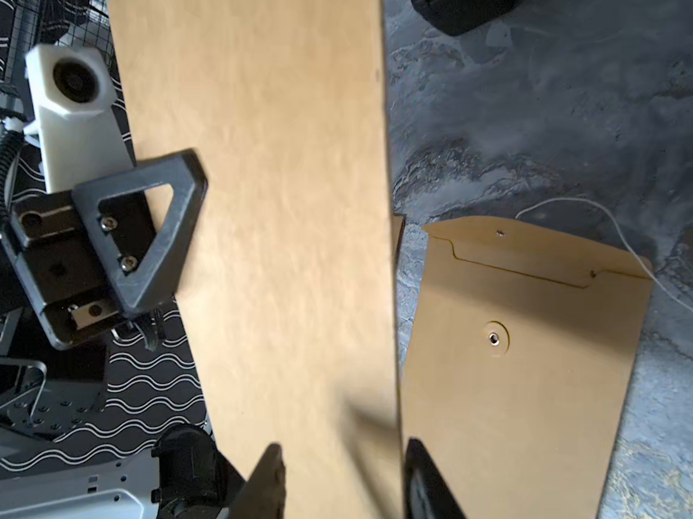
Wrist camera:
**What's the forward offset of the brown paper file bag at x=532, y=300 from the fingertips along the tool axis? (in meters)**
0.163 meters

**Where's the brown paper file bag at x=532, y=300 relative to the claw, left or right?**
right

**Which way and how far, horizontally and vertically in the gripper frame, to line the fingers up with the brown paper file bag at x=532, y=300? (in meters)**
0.131 meters right, 0.062 meters down

